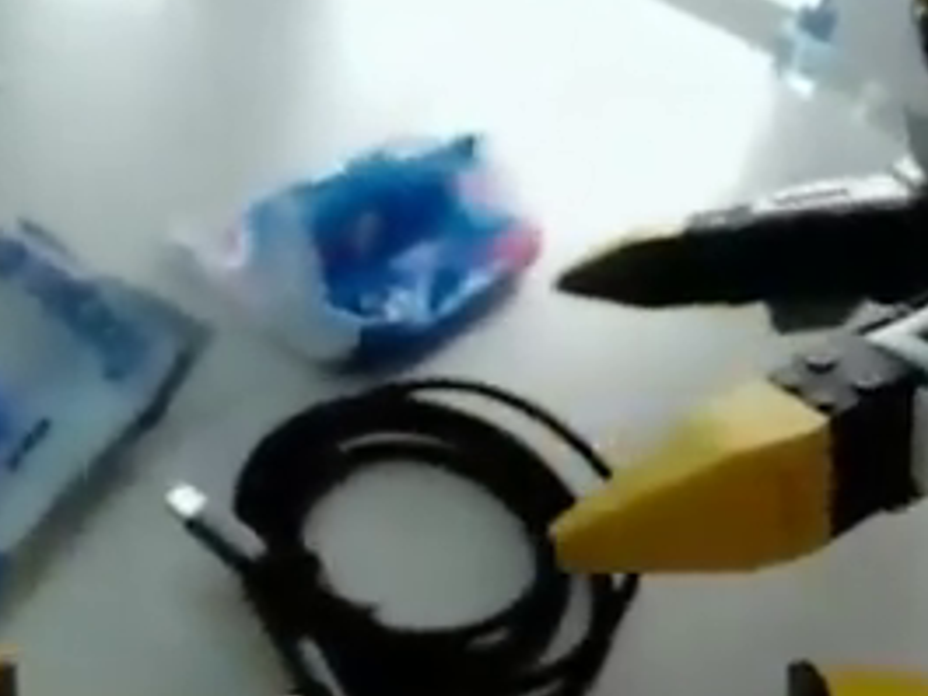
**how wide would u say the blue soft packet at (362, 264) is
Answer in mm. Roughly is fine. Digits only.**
69

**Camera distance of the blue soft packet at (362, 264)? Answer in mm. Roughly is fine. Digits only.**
272

